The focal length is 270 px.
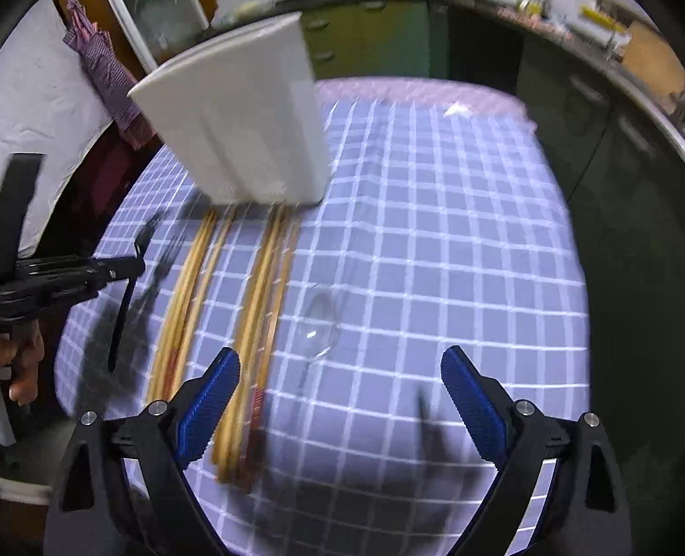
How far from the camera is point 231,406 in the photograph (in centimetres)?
16.8

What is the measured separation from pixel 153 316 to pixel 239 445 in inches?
5.92

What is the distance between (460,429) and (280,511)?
133 mm

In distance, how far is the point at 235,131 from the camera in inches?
6.65

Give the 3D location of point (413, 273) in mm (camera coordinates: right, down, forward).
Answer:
(52, -4, 194)

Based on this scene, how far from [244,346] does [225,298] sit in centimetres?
4.8

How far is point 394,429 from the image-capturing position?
0.149 metres

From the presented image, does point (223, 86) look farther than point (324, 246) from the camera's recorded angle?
No

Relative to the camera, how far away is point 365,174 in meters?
0.246

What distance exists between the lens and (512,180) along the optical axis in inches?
8.66

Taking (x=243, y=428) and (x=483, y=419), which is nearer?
(x=483, y=419)

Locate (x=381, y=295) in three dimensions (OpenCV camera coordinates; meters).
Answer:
(0.027, 0.012, 0.191)

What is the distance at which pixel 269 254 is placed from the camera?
0.220m

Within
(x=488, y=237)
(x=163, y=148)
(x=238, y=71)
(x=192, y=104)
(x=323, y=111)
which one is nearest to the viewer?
(x=238, y=71)

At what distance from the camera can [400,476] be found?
134 mm

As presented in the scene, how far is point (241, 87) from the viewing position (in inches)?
5.18

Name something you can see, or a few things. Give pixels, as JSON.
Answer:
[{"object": "clear plastic spoon", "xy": [317, 333]}]

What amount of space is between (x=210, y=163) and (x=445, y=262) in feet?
0.703
